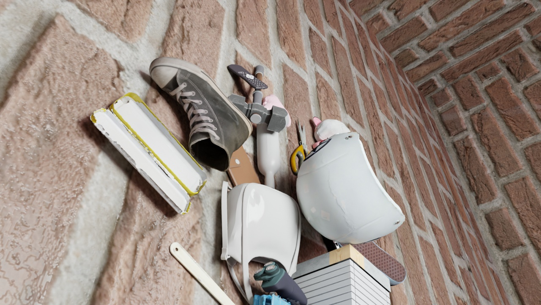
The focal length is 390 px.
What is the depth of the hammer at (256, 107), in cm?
99.2
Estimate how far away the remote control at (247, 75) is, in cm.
97.2
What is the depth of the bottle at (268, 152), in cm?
89.2
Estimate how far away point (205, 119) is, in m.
0.680
